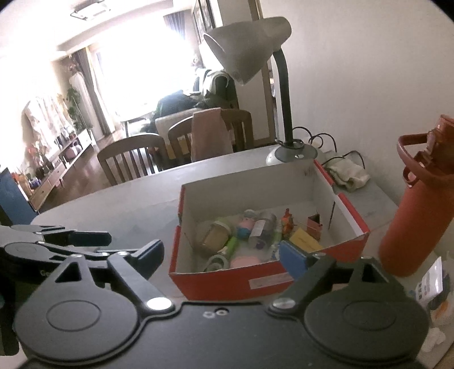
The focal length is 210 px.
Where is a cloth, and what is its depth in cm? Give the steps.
Pixel: (212, 141)
Edge pixels: (191, 137), (226, 129)
Apparent size = sqrt((226 - 191)^2 + (137 - 129)^2) = 36 px
Real size: about 18.7 cm
Distance = focal length * real size / apparent size = 210 * 18.7 / 36 = 109.1 cm
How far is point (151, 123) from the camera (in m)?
2.16
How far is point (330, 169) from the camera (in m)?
0.50
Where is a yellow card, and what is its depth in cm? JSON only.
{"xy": [301, 238], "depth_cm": 33.4}
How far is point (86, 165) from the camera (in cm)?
332.9
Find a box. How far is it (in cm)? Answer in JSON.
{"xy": [300, 186], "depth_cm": 42.5}
